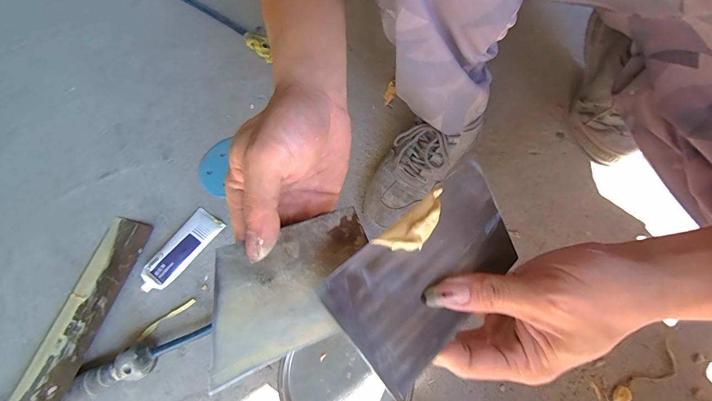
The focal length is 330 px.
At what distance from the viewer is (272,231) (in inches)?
7.67

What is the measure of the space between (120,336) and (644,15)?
748mm

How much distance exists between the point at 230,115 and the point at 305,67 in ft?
1.450

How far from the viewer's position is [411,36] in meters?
0.267

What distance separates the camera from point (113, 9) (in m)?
0.722

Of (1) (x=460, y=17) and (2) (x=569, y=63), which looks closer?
(1) (x=460, y=17)

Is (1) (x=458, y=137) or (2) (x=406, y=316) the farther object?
(1) (x=458, y=137)

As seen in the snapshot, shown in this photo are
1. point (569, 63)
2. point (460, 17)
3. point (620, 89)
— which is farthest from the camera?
point (569, 63)

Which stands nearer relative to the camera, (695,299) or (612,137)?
(695,299)

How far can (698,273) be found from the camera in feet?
0.588

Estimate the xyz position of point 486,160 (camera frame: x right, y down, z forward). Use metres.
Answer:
(0.218, -0.067, 0.553)

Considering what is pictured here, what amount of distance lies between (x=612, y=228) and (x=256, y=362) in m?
0.557

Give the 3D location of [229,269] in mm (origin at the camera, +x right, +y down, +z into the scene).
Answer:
(-75, 41, 196)

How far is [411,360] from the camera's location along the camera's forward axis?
0.609 feet

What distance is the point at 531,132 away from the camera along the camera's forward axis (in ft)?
1.831

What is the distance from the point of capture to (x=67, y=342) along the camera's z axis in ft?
1.549

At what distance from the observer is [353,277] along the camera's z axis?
0.188 meters

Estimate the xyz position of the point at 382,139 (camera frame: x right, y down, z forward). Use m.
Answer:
(0.047, -0.106, 0.577)

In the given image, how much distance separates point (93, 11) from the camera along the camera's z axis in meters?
0.718

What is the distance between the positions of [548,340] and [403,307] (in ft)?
0.270

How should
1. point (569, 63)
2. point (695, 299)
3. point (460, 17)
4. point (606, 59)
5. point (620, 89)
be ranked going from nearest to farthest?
point (695, 299)
point (460, 17)
point (620, 89)
point (606, 59)
point (569, 63)

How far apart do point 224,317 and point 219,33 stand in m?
0.669

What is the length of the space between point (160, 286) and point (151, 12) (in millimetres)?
595
